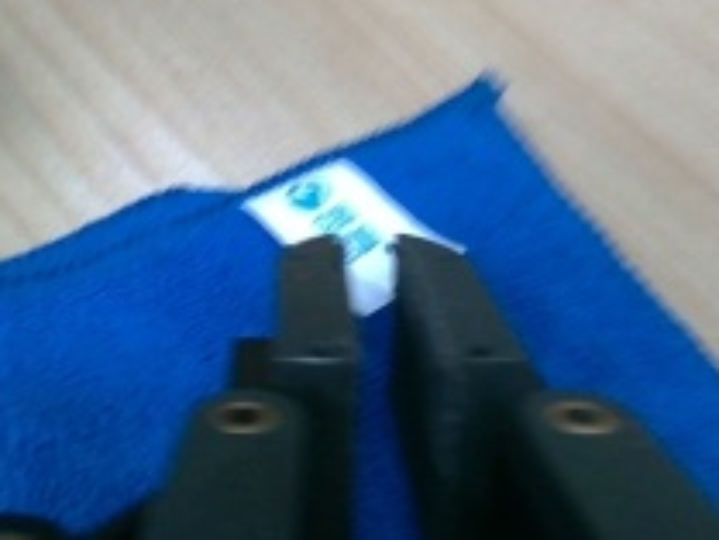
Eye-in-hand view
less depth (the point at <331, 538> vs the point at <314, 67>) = the point at <331, 538>
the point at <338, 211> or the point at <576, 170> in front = the point at <338, 211>
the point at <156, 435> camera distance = 0.10 m
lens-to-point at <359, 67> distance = 0.17 m
